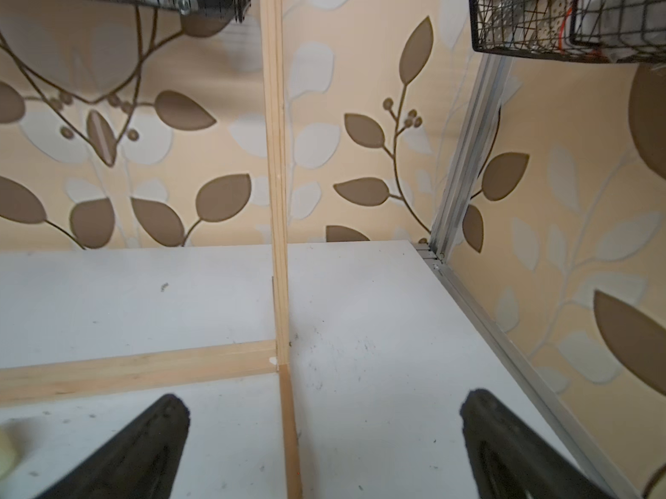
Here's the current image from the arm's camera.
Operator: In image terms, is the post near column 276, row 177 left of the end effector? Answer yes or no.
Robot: yes
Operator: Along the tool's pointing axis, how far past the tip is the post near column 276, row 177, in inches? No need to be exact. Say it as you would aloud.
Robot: five inches
